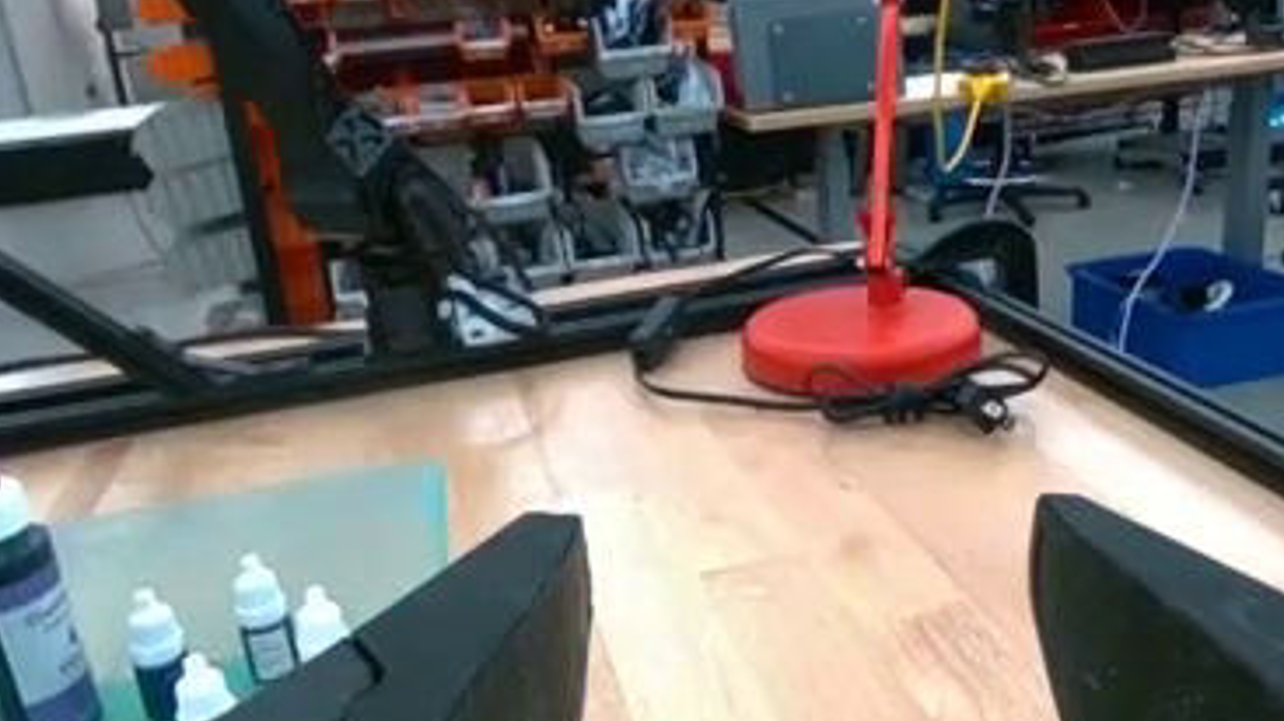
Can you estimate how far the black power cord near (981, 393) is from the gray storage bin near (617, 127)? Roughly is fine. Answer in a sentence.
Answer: The Euclidean distance from the gray storage bin near (617, 127) to the black power cord near (981, 393) measures 172 cm.
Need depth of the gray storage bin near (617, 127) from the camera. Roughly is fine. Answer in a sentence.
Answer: The gray storage bin near (617, 127) sits 222 cm from the camera.
